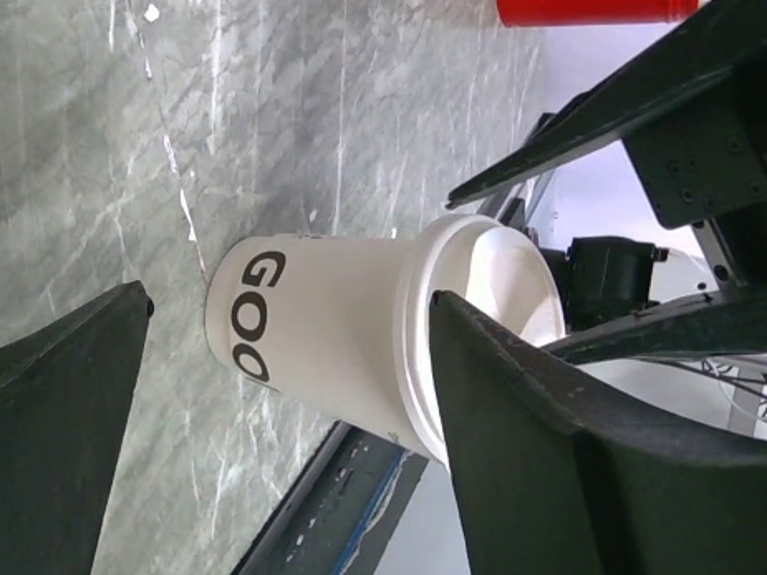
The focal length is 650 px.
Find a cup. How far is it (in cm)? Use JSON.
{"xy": [332, 338], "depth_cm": 22.8}
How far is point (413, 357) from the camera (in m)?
0.203
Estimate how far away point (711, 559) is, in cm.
5.0
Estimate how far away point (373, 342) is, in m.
0.214
